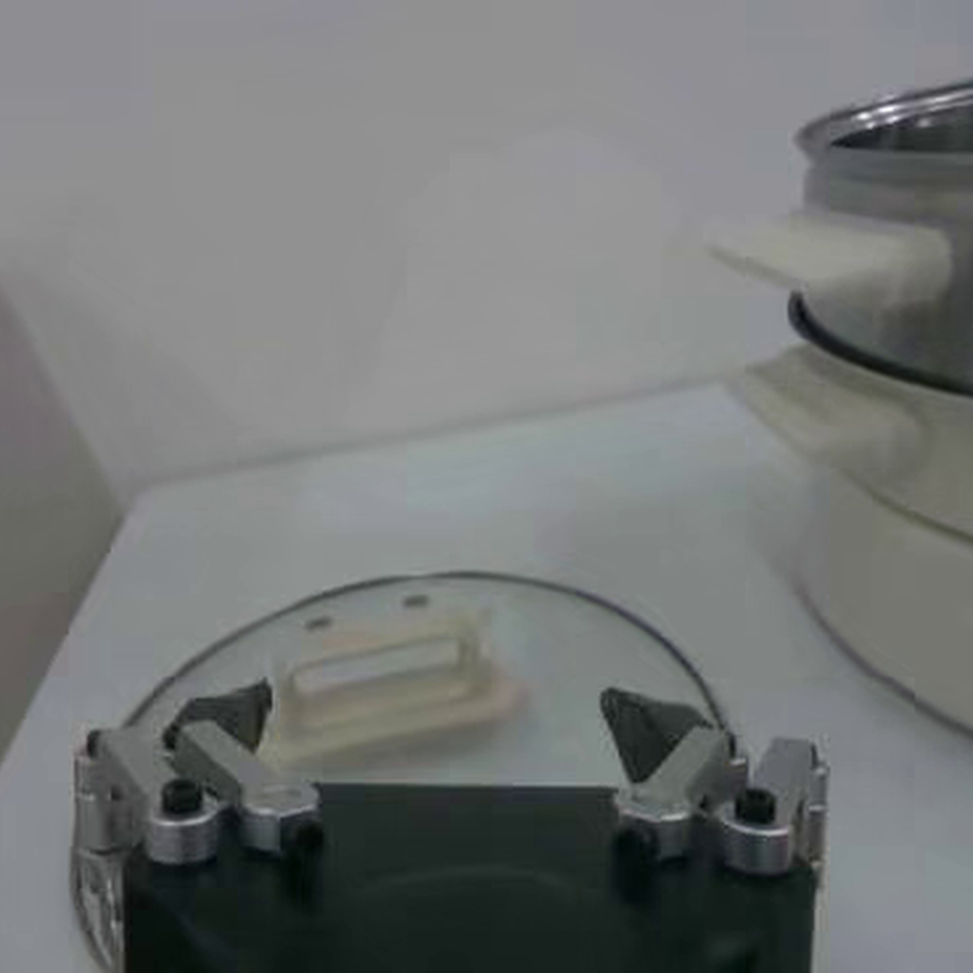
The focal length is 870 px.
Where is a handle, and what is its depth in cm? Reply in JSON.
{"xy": [844, 427], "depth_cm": 31.2}
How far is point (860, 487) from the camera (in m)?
0.351
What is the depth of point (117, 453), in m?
0.704
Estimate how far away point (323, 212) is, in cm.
63.2
